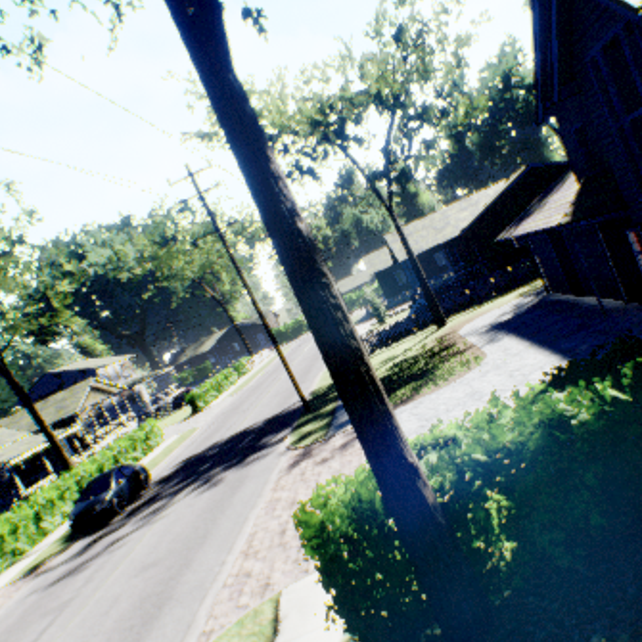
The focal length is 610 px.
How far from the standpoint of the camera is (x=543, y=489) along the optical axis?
7.19 metres

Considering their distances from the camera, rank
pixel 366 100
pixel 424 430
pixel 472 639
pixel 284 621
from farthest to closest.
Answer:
1. pixel 366 100
2. pixel 424 430
3. pixel 284 621
4. pixel 472 639

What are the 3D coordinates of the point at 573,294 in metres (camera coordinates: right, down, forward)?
(11.12, -1.12, 25.65)

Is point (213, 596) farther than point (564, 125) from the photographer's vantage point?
No

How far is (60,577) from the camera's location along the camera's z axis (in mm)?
20428

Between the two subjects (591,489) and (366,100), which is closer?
(591,489)

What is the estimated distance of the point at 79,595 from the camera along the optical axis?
1753 cm

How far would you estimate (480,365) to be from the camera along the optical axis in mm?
21331

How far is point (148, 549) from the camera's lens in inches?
737

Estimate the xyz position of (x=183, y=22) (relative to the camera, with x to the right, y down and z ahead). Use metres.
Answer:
(-1.52, -3.42, 7.65)

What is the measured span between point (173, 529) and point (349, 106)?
24995mm

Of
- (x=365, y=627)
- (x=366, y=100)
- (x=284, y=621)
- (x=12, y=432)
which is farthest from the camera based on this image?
(x=12, y=432)

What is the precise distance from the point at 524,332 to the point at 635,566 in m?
17.1

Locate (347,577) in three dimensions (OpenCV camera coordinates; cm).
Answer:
(37, 331, 768)

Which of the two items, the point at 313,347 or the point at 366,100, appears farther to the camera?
the point at 313,347

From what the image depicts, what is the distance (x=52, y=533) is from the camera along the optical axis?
1136 inches

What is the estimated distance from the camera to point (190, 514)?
66.8 ft

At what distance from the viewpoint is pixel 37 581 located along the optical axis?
21.4m

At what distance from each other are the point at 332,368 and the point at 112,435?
56826 millimetres

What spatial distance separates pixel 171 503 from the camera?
77.4ft

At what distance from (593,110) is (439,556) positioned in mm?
11927

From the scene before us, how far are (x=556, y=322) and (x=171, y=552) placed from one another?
15.3 meters

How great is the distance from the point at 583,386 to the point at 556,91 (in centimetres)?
1013
